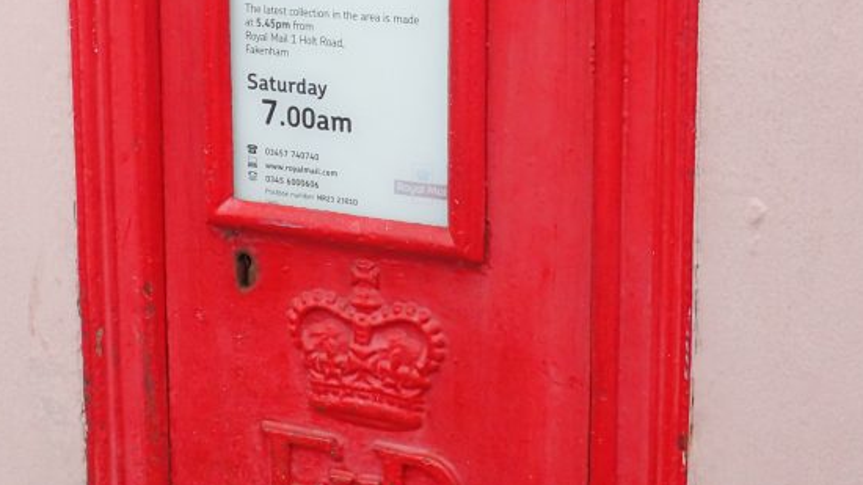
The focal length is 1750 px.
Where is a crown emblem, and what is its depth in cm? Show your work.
Position in the image: (366, 350)
Edges: (311, 288), (422, 415)
Span in the image = sqrt((422 - 311)**2 + (415 - 288)**2) = 169 px
Real span ~ 7.7 cm
Depth = focal length * real span / span in the image = 1750 * 7.7 / 169 = 79.7 cm
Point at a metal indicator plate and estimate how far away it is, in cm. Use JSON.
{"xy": [339, 21], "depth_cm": 78.9}
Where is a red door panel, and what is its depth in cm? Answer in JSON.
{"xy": [493, 313], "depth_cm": 78.1}
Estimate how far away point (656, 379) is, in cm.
75.8
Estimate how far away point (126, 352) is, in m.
0.872
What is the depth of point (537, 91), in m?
0.760
